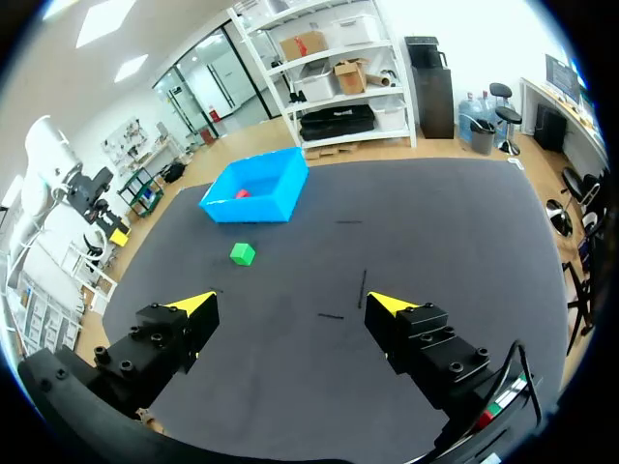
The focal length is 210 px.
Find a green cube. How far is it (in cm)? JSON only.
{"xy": [243, 253], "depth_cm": 35.3}
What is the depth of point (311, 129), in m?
1.798
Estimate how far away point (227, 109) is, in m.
3.524
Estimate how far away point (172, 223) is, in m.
0.621
